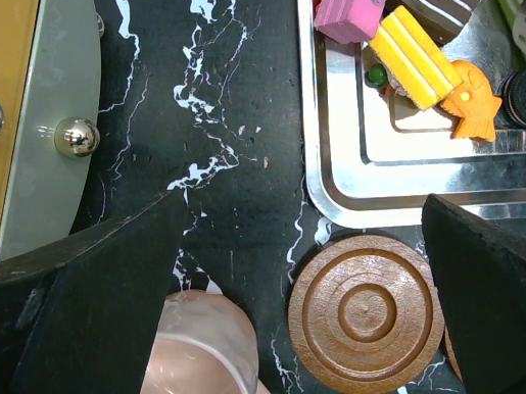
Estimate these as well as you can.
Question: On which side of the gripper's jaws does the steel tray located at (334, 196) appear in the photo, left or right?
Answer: right

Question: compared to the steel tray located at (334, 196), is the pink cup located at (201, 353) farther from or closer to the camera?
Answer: closer

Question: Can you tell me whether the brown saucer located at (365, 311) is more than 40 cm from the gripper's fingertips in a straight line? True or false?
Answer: false

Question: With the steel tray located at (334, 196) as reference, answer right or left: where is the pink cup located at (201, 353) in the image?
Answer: left

